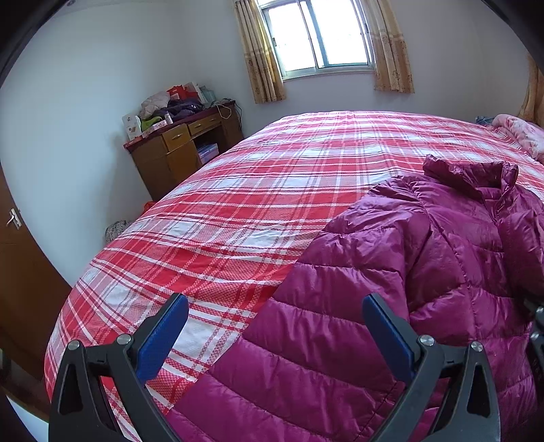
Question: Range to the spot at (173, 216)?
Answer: 0.39 meters

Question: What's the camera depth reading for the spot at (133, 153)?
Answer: 1.51 meters

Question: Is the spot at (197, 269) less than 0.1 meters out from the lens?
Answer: No

